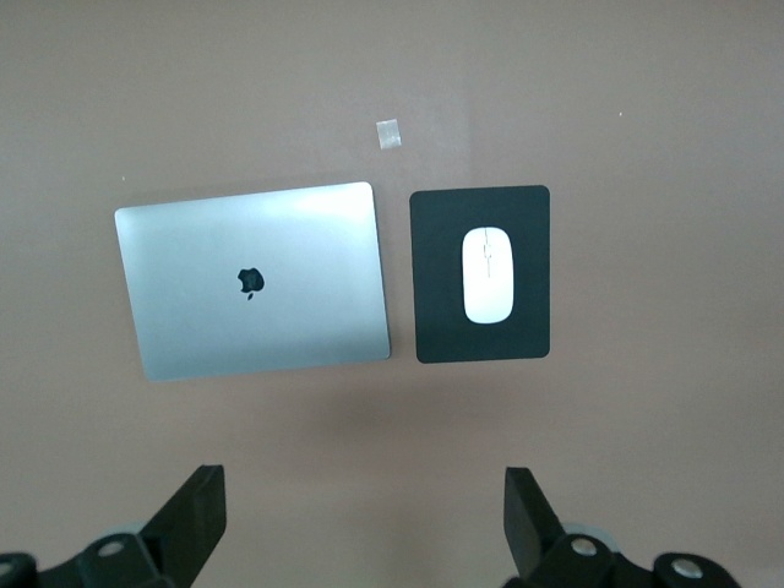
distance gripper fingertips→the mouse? 43.0 cm.
